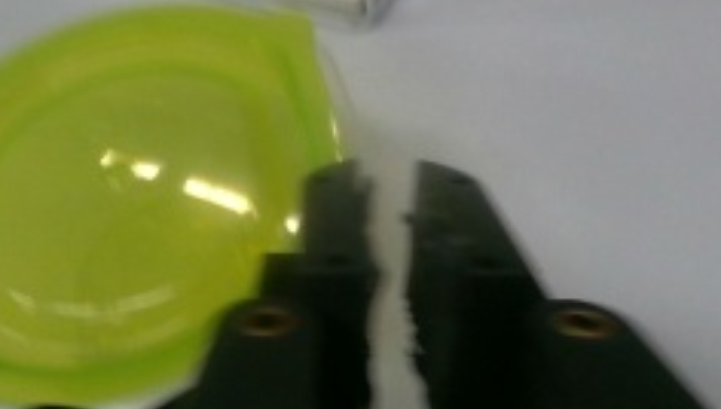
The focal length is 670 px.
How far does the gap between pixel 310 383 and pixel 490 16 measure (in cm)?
20.2

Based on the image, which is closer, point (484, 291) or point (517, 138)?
point (484, 291)

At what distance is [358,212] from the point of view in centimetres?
9.7

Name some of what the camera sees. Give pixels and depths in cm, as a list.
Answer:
- white table [713, 53]: 22.6 cm
- lime-green lid [87, 206]: 14.5 cm

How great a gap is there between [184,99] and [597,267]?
0.12 metres

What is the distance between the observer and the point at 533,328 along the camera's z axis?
0.247 feet

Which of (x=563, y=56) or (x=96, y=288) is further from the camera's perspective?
(x=563, y=56)

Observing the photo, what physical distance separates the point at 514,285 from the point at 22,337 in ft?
0.32

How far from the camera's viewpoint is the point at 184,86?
15.8cm

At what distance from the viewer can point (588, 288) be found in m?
0.19

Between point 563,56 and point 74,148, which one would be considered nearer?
point 74,148

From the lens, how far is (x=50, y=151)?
0.501ft

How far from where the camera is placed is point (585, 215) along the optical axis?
0.20 m

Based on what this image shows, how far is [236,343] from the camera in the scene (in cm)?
7.2

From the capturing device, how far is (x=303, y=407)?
6.3 centimetres

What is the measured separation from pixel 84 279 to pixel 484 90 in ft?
0.47

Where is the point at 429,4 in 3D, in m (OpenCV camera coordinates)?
(0.025, -0.075, 0.247)

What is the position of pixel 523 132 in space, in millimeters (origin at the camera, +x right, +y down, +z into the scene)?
(52, -23, 215)
